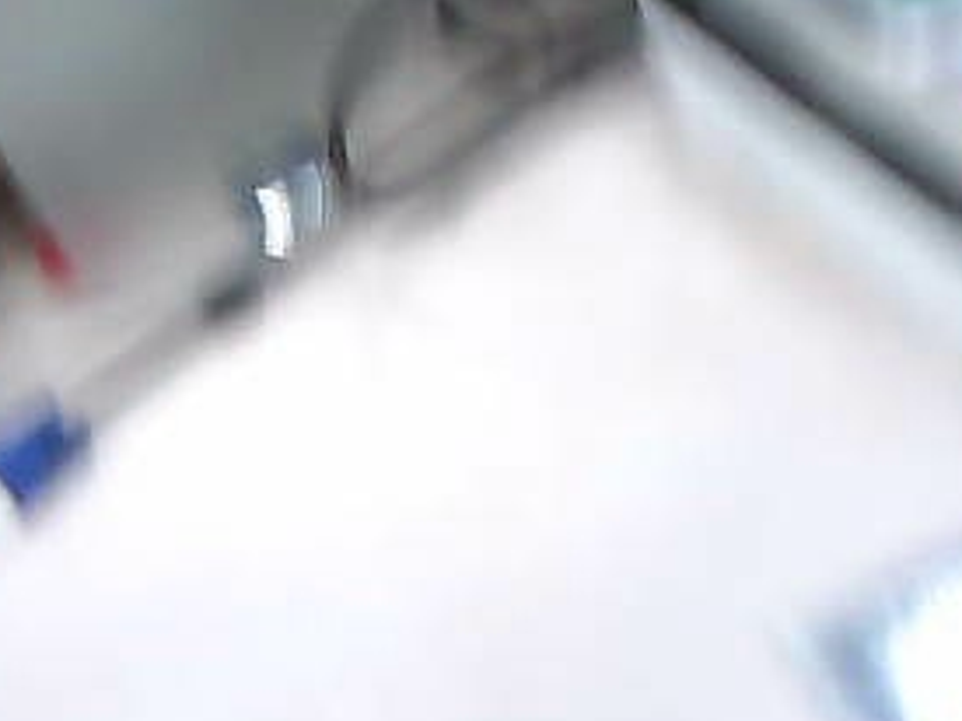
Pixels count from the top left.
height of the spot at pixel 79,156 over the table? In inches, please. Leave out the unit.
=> 2.4
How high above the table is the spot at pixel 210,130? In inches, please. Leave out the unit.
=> 1.8
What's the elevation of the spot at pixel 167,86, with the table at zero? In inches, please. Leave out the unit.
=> 2.8
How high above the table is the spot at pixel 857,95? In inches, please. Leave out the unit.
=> 2.0
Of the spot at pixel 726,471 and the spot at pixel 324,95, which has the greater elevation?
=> spot at pixel 324,95
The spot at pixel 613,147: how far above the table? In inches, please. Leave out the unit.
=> 0.0
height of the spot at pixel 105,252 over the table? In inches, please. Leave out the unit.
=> 0.7
